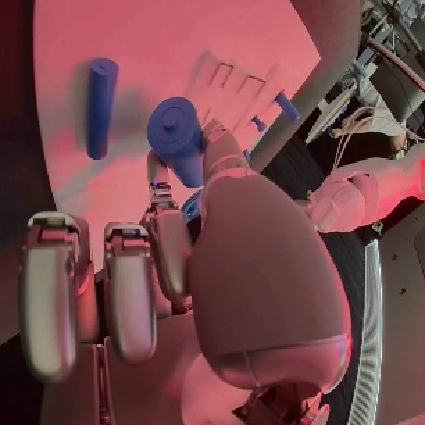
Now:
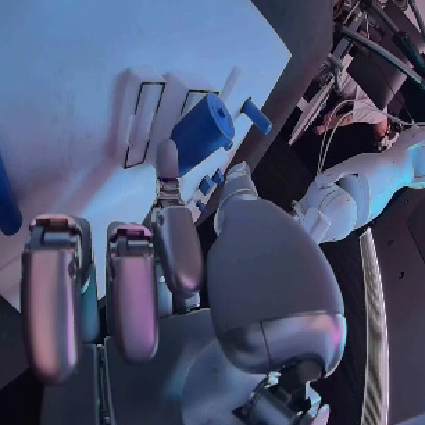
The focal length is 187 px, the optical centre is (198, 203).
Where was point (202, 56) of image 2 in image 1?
[256, 50]
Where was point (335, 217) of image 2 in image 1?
[345, 209]
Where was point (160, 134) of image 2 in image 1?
[220, 105]
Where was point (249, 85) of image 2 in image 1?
[284, 79]
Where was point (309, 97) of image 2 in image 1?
[330, 99]
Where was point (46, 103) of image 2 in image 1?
[150, 59]
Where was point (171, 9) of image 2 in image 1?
[244, 12]
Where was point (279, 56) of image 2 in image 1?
[310, 58]
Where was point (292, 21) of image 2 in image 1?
[324, 30]
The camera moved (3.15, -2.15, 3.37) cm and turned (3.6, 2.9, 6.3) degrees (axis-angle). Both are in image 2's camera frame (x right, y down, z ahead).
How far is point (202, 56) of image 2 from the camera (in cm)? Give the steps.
Match in image 1: (256, 50)
Lens distortion: too large to triangulate
Depth by eye ≈ 12.7 cm
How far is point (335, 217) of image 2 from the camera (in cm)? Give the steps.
Match in image 1: (345, 209)
Lens distortion: too large to triangulate
Depth by eye ≈ 27.9 cm
